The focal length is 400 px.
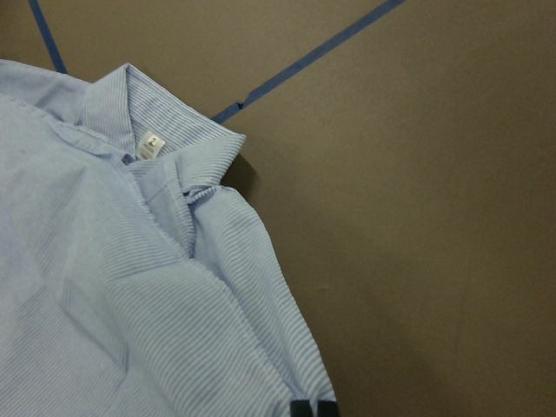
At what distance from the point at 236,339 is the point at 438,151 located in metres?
0.186

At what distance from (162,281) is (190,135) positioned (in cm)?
13.7

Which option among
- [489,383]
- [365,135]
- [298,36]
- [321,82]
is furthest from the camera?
[298,36]

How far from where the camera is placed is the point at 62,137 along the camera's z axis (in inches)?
12.56

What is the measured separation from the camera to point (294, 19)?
34.7 cm

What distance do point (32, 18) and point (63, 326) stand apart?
0.367 m

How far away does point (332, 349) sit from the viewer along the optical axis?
0.827ft

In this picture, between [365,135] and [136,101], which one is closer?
[365,135]

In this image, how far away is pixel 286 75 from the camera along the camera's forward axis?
0.330 m

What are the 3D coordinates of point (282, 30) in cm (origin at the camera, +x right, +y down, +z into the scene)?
(0.3, -15.2, 34.7)

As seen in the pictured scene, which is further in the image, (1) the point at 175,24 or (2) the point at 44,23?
(2) the point at 44,23

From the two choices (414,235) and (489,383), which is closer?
(489,383)

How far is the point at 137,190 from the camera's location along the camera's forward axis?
11.26 inches

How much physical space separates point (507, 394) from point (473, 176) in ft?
0.431

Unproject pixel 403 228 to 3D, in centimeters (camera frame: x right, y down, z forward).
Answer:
(8.2, 1.4, 26.3)

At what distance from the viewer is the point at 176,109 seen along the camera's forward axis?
1.045 ft

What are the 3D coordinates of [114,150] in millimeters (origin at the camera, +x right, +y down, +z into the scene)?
(-127, -44, 310)

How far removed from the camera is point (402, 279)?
25.3cm

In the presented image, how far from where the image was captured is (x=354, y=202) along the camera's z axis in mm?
277

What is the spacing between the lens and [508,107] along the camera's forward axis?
275 millimetres

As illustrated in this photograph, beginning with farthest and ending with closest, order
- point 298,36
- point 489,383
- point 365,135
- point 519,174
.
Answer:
point 298,36, point 365,135, point 519,174, point 489,383

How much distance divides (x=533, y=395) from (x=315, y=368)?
0.138 meters

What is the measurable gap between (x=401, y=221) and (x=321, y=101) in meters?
0.113
